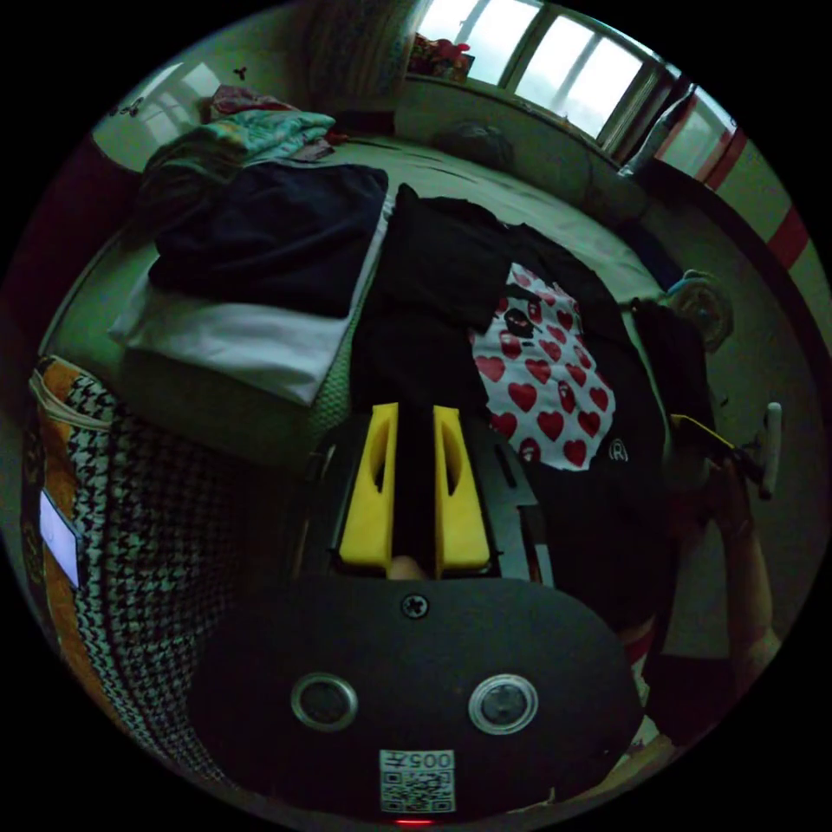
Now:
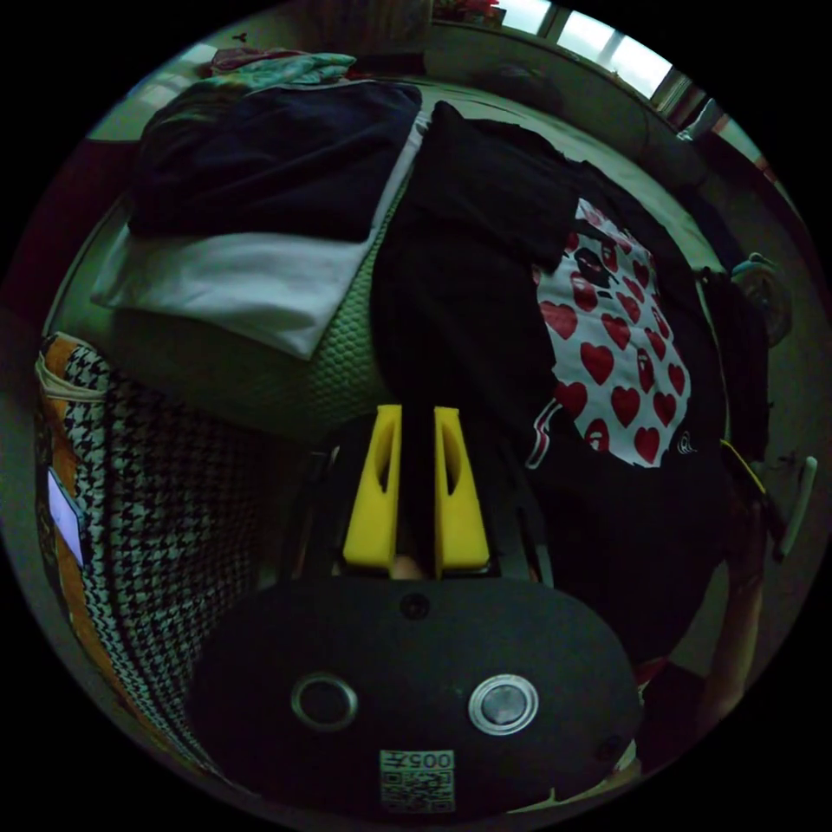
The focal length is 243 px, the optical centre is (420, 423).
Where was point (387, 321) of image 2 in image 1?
[364, 379]
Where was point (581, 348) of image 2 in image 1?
[508, 387]
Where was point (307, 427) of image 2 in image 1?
[303, 459]
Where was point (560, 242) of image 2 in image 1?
[491, 307]
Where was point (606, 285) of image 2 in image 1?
[530, 336]
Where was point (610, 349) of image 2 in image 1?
[533, 385]
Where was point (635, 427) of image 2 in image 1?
[563, 441]
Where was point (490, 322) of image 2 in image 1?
[437, 376]
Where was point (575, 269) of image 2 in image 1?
[503, 328]
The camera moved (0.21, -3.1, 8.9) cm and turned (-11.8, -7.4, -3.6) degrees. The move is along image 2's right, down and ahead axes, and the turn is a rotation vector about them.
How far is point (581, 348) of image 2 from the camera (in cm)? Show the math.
Match in image 1: (508, 387)
Lens distortion: too large to triangulate
Depth by eye ≈ 24.4 cm
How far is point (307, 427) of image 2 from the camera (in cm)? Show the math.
Match in image 1: (303, 459)
Lens distortion: too large to triangulate
Depth by eye ≈ 25.8 cm
